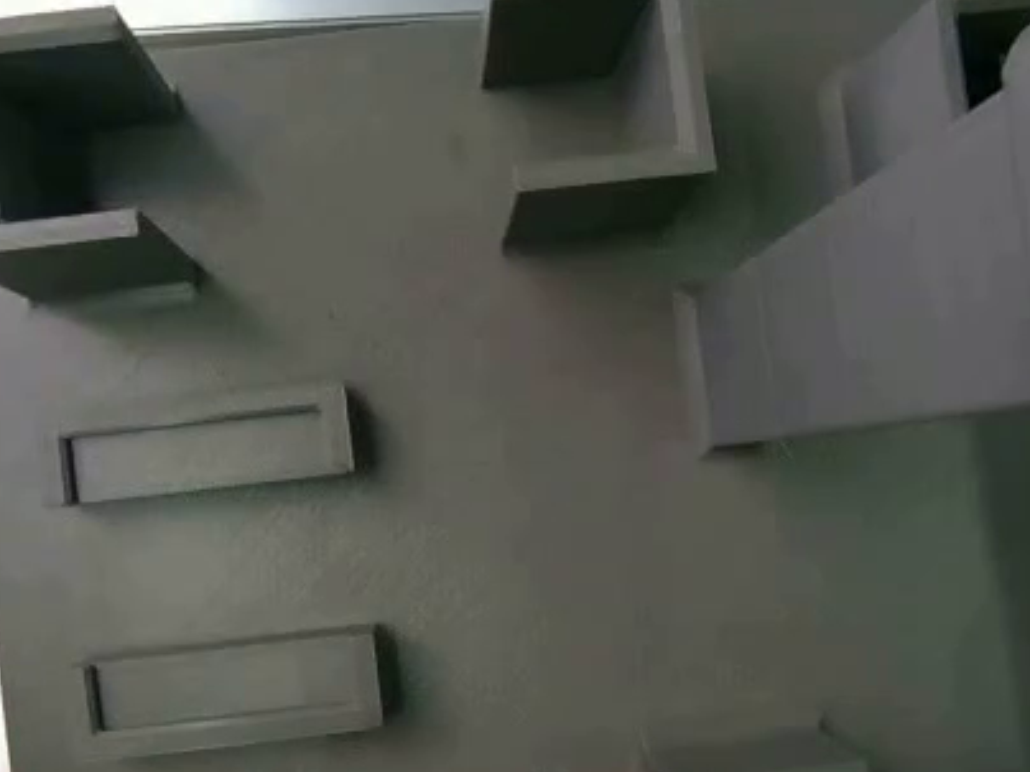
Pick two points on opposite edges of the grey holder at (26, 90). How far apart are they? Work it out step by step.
Physical size: about 5.0 cm
Opposite edges: (40, 17), (70, 298)
Size in pixels = sqrt((70 - 40)^2 + (298 - 17)^2) = 283 px
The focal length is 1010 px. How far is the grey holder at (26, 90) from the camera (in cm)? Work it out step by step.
Distance from the camera = focal length * physical size / size in pixels = 1010 * 5.0 / 283 = 17.8 cm
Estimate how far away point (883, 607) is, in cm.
20.1
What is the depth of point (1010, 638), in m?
0.202
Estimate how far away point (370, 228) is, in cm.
20.0
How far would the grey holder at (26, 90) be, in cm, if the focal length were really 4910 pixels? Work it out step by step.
Distance from the camera = focal length * physical size / size in pixels = 4910 * 5.0 / 283 = 86.7 cm
